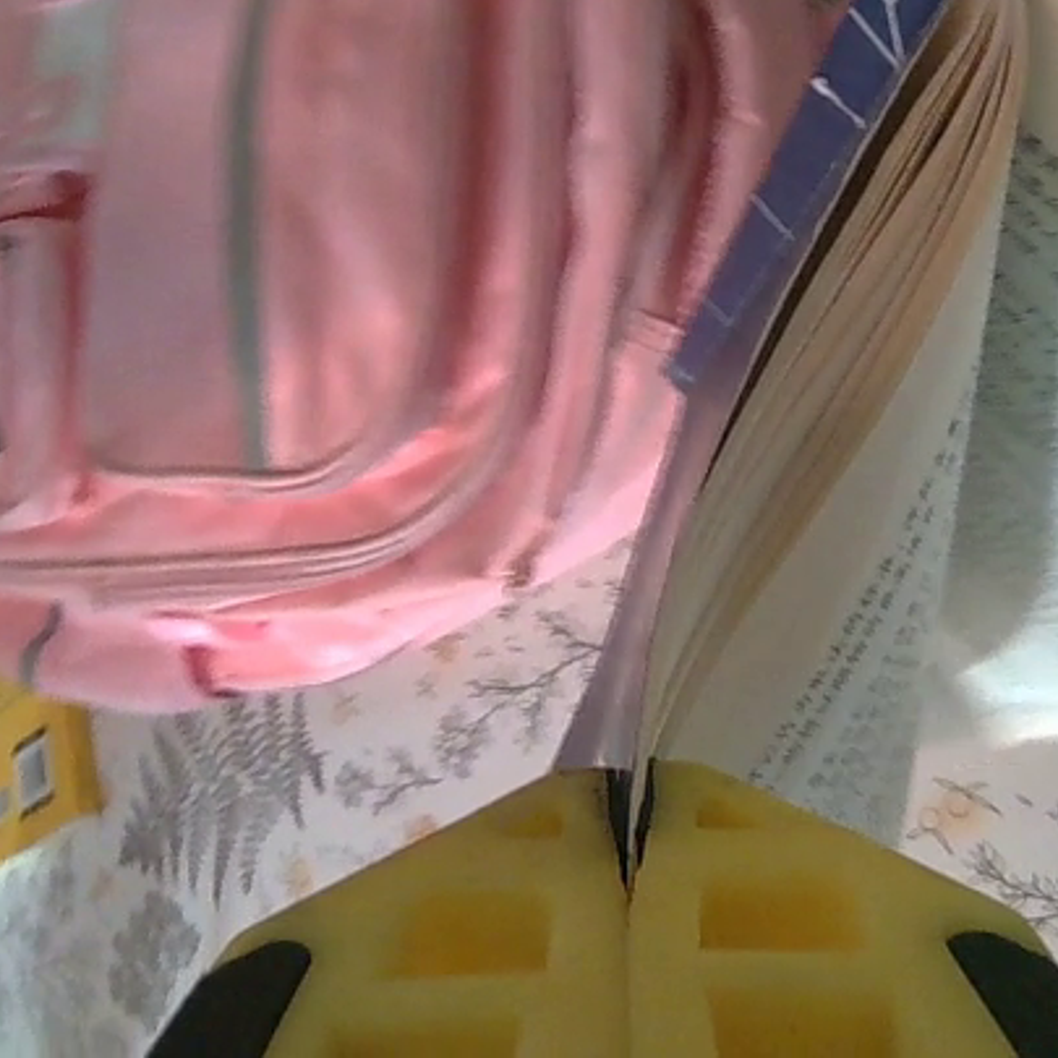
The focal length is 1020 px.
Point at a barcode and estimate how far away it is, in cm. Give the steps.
Position in the image: (32, 758)
Endpoints: (29, 738), (36, 809)
Size in pixels = √((36 − 29)² + (809 − 738)²) = 71 px
Physical size ≈ 3.6 cm
Distance = focal length × physical size / size in pixels = 1020 × 3.6 / 71 = 51.7 cm
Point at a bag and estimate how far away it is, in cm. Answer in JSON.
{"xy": [322, 176], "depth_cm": 29.0}
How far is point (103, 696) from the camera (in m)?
0.401
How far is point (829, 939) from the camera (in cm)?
7.0
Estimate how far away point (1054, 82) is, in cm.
9.9
